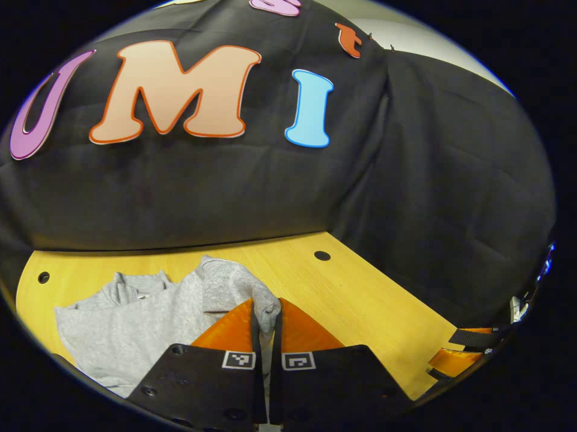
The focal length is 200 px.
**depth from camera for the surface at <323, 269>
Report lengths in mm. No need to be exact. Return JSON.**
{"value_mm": 468}

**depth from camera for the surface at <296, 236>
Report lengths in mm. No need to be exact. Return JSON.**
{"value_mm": 597}

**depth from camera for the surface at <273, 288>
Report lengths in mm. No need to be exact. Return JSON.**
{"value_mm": 370}

